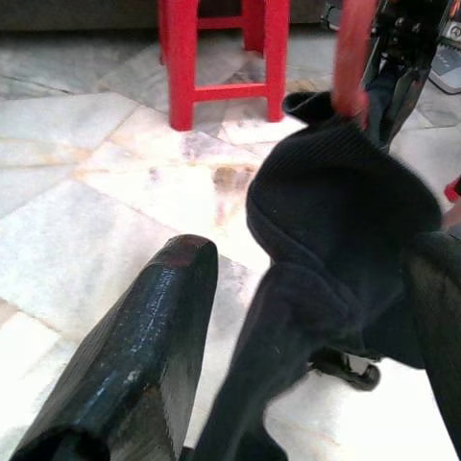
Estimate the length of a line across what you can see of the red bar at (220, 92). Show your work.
Physical span ≈ 20.6 cm
Endpoints: (195, 94), (267, 89)
Span in the image = √((267 - 195)² + (94 - 89)²) = 72 px
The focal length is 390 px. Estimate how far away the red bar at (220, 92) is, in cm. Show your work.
Distance from the camera = focal length · physical span / span in the image = 390 · 20.6 / 72 = 111.6 cm
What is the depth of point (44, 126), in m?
1.006
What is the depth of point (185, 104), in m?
1.039
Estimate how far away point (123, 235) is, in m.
0.897
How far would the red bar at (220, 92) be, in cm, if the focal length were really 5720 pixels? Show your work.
Distance from the camera = focal length · physical span / span in the image = 5720 · 20.6 / 72 = 1636.6 cm
